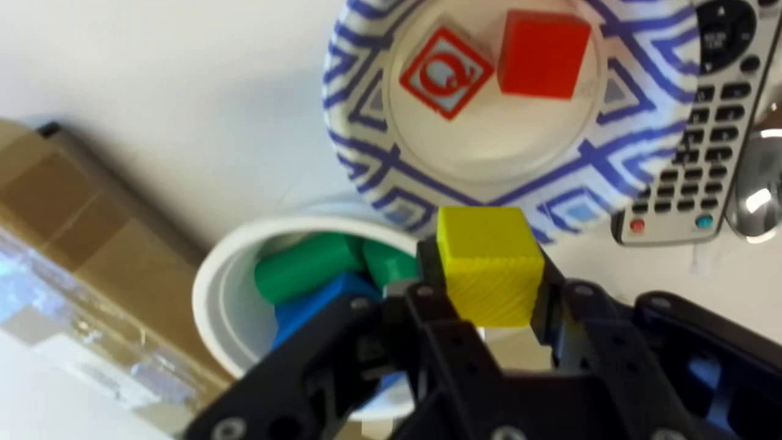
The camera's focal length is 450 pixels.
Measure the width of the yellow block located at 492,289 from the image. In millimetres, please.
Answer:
32 millimetres
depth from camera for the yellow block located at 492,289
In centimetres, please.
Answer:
15 centimetres
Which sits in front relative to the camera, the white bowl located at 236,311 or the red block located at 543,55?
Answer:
the red block
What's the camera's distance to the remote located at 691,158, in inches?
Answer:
8 inches
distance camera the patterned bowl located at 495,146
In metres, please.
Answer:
0.23 metres
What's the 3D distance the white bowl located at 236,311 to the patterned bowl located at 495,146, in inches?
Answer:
6 inches
